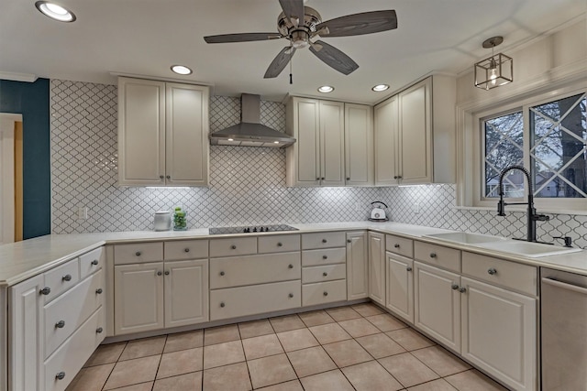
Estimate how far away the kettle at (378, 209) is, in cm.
367.2
